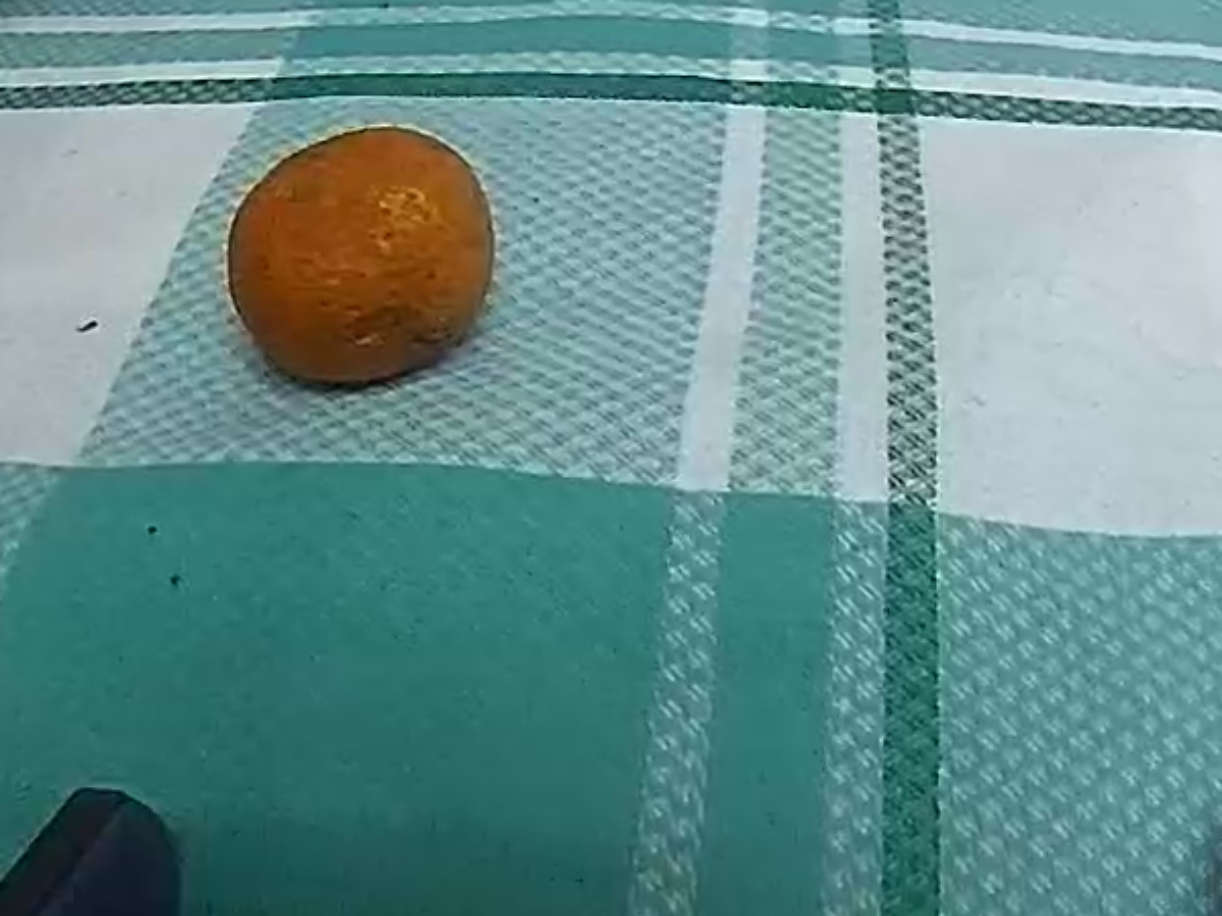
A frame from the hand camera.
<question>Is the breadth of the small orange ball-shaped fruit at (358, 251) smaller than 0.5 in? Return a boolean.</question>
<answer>False</answer>
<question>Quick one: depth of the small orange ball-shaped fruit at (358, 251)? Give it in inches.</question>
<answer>Approx. 5 in.</answer>
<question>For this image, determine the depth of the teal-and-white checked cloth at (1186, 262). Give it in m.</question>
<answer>Approx. 0.16 m.</answer>
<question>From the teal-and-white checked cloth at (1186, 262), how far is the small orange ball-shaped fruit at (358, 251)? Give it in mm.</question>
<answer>Approx. 107 mm.</answer>
